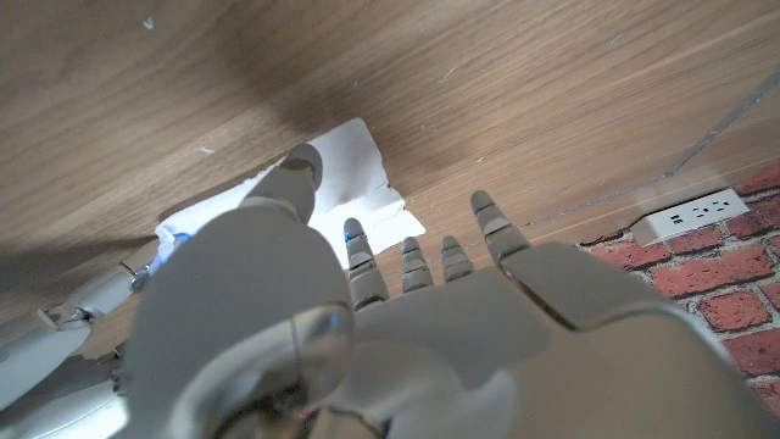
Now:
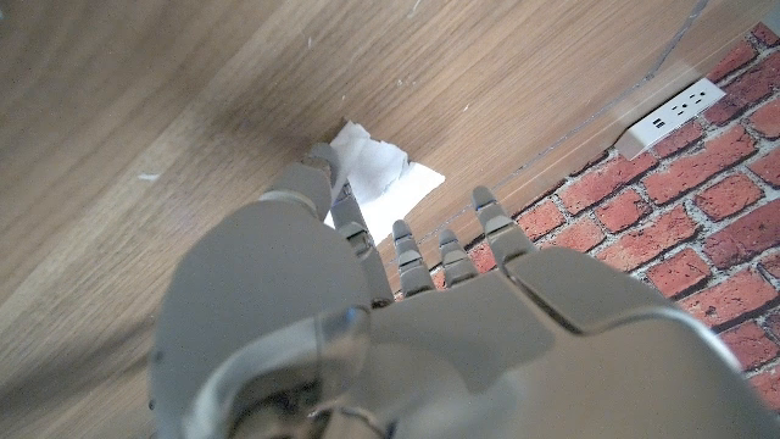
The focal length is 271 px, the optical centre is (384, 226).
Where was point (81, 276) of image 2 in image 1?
[131, 210]
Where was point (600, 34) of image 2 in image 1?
[616, 128]
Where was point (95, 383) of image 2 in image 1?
hidden
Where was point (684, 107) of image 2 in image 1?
[705, 211]
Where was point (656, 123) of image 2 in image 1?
[673, 219]
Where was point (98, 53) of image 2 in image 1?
[202, 61]
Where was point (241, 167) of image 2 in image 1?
[278, 161]
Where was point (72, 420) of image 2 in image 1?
hidden
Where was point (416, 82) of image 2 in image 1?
[437, 130]
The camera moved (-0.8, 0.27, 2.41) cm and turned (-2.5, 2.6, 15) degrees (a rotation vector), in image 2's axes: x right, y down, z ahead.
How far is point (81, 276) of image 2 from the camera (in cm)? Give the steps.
Match in image 1: (131, 210)
Lens distortion: small
With the camera's turn undone = (131, 210) rotated by (2.5, -2.6, -15) degrees = (111, 268)
Disparity in x = 111 - 81 = 30 px
Pixels from centre = 111 - 384 = -273 px
Depth = (focal length · move right - pixels from centre · move ahead) / disparity = (271 · (-0.8) - (-273) · 2.41) / 30 = (-216.8 - (-657.93)) / 30 = 441.13 / 30 = 14.7 cm
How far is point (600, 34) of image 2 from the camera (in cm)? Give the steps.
Match in image 1: (616, 128)
Lens distortion: small, but non-square pixels can throw off triangulation
Depth ≈ 20.8 cm
